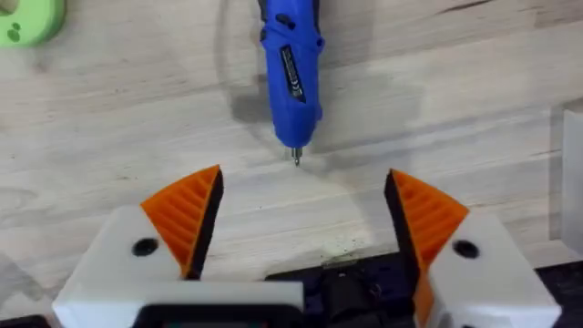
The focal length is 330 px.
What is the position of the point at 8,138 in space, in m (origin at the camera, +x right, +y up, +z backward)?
(-0.294, 0.021, -0.340)

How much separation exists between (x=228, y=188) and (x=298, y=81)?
6.09 inches

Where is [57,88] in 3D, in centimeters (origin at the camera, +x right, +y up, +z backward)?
(-23.1, 6.8, -32.3)

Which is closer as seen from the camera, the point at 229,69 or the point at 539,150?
the point at 229,69

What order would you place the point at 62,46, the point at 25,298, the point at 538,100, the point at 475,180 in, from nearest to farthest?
the point at 62,46 < the point at 538,100 < the point at 475,180 < the point at 25,298

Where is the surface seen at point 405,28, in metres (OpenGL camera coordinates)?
(0.105, 0.125, -0.318)

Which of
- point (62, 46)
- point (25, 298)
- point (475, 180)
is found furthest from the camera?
point (25, 298)

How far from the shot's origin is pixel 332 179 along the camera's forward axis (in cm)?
37.9

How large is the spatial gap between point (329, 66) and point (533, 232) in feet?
1.12

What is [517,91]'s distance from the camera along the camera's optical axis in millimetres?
348

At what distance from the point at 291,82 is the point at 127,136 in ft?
0.61

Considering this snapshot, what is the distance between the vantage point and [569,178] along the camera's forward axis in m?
0.38

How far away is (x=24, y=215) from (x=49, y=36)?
8.27 inches

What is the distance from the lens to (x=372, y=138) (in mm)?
362

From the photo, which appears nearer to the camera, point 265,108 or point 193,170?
point 265,108

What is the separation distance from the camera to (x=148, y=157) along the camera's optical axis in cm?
35.7

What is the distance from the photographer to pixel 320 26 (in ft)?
1.03

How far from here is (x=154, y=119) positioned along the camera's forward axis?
341mm

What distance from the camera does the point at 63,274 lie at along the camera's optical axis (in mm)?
415

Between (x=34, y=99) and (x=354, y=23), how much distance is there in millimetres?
320

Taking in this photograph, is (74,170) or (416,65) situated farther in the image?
(74,170)

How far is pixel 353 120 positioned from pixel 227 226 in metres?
0.19

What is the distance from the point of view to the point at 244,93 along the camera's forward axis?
335mm
